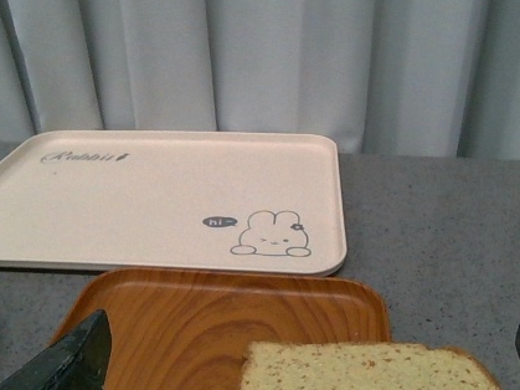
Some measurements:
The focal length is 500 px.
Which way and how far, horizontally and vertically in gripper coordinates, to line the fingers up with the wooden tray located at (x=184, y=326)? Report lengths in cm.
left by 6.6 centimeters / down by 17.9 centimeters
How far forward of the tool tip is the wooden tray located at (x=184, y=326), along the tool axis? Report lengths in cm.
18.9 centimeters
